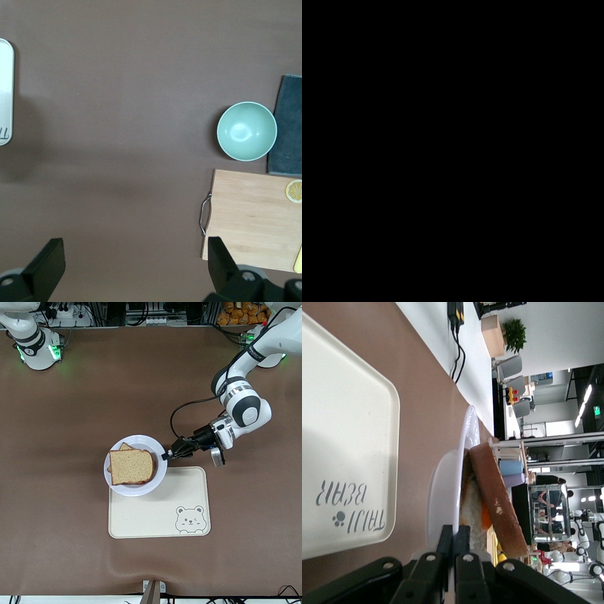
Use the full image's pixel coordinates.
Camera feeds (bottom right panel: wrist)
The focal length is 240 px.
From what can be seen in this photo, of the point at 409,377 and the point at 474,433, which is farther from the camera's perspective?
the point at 409,377

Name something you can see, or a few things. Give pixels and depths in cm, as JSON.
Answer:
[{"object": "tray", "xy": [324, 460], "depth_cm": 30.5}, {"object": "plate", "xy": [446, 485], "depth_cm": 15.9}]

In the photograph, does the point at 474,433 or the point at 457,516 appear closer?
the point at 457,516

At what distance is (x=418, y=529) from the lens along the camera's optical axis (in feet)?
1.642

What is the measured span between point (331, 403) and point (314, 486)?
106mm

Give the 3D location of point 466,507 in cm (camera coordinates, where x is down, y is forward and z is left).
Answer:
(4.2, 18.8, -1.1)

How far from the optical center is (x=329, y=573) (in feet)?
0.973

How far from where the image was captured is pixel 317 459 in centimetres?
29.6

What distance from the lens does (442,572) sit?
119 millimetres

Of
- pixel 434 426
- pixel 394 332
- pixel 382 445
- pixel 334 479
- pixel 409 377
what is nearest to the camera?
pixel 334 479

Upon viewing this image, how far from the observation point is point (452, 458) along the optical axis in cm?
17.0

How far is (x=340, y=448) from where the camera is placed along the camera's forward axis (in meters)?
0.329

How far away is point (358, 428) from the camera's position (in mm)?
364

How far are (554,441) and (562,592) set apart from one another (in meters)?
1.300

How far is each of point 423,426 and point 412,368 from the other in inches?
5.02

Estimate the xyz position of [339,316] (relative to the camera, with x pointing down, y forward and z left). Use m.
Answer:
(-0.189, 0.351, 0.157)

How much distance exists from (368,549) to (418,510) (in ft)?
0.524

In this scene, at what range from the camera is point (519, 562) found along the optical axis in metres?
0.110
